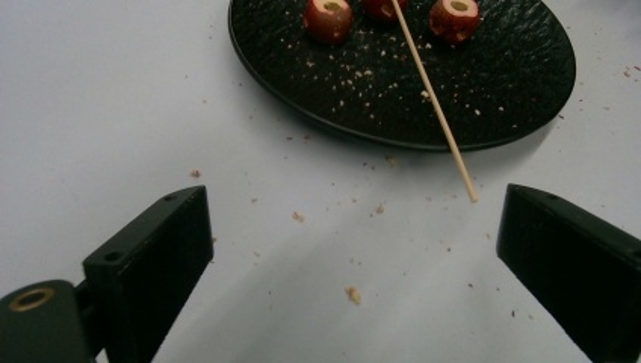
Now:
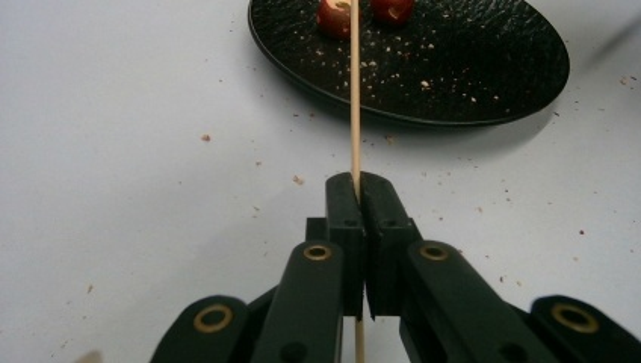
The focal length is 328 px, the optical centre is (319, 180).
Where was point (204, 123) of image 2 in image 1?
[191, 155]
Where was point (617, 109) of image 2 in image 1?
[622, 106]
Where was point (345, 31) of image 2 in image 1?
[336, 35]
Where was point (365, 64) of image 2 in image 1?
[359, 74]
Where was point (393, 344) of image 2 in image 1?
out of view
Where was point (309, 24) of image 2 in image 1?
[295, 28]
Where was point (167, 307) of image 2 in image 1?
out of view
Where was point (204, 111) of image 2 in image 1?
[190, 140]
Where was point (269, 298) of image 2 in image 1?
on the gripper
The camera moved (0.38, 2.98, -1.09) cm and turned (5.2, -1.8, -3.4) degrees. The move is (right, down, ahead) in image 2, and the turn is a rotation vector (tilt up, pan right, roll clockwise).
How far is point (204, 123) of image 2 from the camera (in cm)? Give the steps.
Match in image 1: (191, 155)
Lens distortion: small
With the camera's turn undone = (191, 155) rotated by (-5.2, 1.8, 3.4) degrees = (204, 178)
Parallax in y = 178 - 123 = 55 px
Pixels from centre = 178 - 180 = -2 px
Depth = (focal length × move down - pixels from centre × move ahead) / parallax = (328 × 2.98 - (-2) × (-1.09)) / 55 = (977.44 - 2.18) / 55 = 975.26 / 55 = 17.7 cm
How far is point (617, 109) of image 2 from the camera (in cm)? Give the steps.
Match in image 1: (622, 106)
Lens distortion: small
With the camera's turn undone = (622, 106) rotated by (-5.2, 1.8, 3.4) degrees = (640, 154)
Parallax in y = 154 - 109 = 45 px
Pixels from centre = 154 - 180 = -26 px
Depth = (focal length × move down - pixels from centre × move ahead) / parallax = (328 × 2.98 - (-26) × (-1.09)) / 45 = (977.44 - 28.34) / 45 = 949.1 / 45 = 21.1 cm
